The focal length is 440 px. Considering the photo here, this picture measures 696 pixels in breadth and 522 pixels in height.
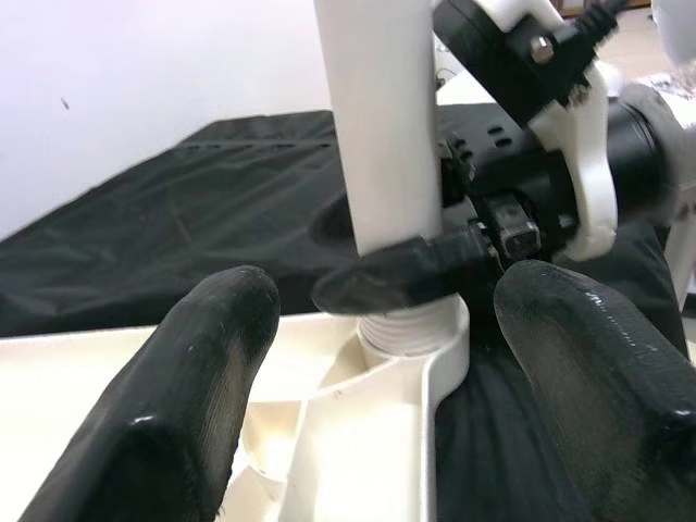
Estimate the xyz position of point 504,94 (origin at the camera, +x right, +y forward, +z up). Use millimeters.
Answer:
(46, 140, 53)

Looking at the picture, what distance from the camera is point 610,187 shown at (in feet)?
0.51

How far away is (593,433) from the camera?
65 mm

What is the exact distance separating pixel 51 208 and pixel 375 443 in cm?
52.6

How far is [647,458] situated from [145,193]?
1.802 ft

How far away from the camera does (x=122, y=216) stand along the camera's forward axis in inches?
18.40

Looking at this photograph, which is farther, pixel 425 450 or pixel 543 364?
pixel 425 450

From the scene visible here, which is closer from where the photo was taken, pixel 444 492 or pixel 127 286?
pixel 444 492

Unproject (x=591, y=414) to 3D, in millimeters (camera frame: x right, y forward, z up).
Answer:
(35, 65, -23)

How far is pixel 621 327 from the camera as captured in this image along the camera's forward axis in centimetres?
6.6

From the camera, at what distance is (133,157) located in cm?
61.0

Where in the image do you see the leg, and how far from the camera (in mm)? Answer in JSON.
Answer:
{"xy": [381, 120], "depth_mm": 154}

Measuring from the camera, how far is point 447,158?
184 mm

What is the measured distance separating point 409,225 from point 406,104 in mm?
46

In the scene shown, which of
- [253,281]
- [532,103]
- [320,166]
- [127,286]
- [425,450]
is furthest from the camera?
[320,166]

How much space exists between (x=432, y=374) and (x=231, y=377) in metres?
0.14

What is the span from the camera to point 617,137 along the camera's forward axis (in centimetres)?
16.2

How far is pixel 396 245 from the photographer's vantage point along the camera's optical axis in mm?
175
